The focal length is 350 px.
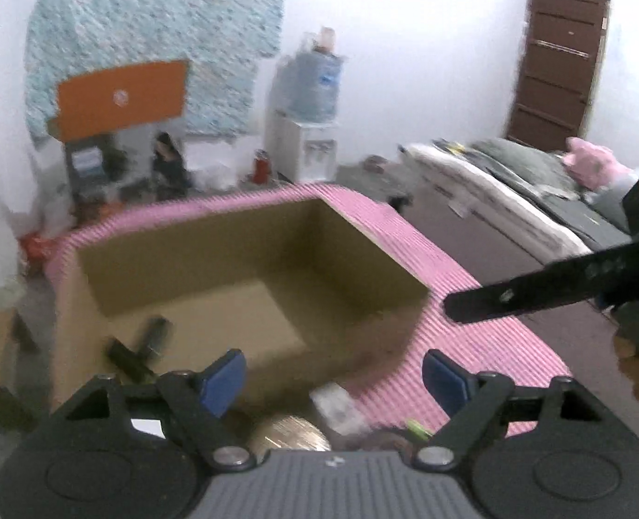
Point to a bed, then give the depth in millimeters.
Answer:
(517, 180), 804 millimeters

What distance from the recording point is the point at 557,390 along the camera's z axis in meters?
0.074

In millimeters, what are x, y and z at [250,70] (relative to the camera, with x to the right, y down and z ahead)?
(-398, -1056, 1708)

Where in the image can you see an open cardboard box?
(98, 328)

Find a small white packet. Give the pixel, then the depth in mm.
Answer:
(335,403), 274 mm

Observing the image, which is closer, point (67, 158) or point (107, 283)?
point (107, 283)

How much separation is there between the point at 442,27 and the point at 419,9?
263mm

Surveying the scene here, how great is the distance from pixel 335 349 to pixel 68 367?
212 millimetres

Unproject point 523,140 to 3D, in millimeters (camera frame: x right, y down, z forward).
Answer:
(1901, -1141, 2711)

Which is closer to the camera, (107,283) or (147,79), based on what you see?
(107,283)

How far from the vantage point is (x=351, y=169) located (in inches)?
89.58

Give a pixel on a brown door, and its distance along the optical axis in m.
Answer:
[558,68], 2.148 m

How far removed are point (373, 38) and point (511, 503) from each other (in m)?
2.367

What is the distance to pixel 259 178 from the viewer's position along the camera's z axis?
192.5 centimetres

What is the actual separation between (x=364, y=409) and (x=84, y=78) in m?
1.165

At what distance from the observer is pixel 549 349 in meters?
0.402

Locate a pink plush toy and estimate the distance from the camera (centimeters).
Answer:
(593, 166), 89.6 centimeters

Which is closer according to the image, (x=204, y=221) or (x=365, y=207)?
(x=204, y=221)

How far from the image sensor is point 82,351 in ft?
0.821

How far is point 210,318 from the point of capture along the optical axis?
40.5 cm

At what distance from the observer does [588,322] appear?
0.542m

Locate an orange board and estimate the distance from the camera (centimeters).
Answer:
(122, 96), 91.0 centimeters

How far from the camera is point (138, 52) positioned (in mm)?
1362
